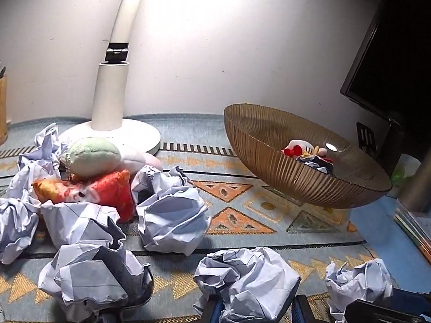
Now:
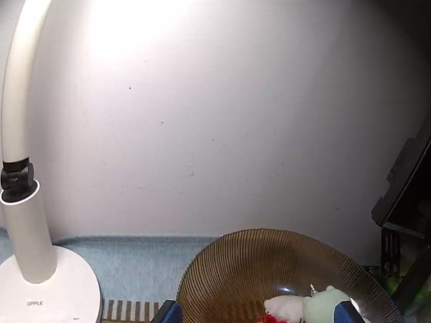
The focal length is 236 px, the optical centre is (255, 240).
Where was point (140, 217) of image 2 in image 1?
[185, 98]
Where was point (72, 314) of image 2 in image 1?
[140, 139]
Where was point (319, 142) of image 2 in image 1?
[302, 55]
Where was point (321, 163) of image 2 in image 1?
[305, 69]
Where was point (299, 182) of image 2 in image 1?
[291, 80]
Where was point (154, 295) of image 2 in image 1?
[195, 142]
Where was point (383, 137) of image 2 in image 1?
[347, 56]
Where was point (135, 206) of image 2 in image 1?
[183, 91]
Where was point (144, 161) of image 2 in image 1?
[193, 61]
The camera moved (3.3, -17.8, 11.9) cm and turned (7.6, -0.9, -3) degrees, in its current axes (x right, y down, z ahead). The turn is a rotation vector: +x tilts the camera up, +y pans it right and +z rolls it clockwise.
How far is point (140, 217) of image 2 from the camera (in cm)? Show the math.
Match in image 1: (185, 98)
Lens distortion: too large to triangulate
Depth ≈ 25.9 cm
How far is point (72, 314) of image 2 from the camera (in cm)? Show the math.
Match in image 1: (140, 139)
Lens distortion: too large to triangulate
Depth ≈ 16.9 cm
